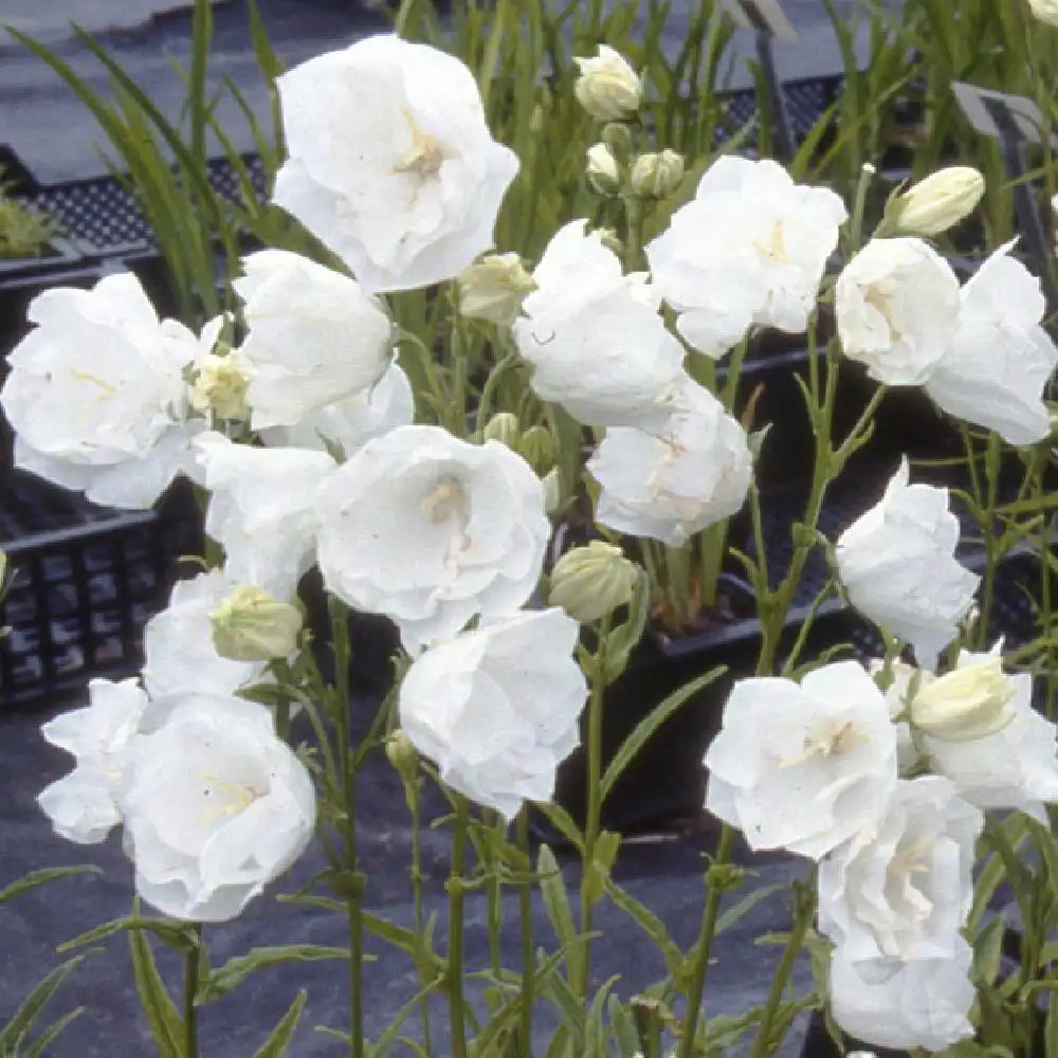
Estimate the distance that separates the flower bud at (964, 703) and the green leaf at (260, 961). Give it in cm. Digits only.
26.5

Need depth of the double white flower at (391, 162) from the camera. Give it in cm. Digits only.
70.0

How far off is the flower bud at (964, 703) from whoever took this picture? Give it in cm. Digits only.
71.2

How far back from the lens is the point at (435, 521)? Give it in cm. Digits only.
69.0

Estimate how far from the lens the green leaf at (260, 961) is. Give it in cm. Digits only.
84.5

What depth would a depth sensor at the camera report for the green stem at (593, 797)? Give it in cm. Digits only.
89.4

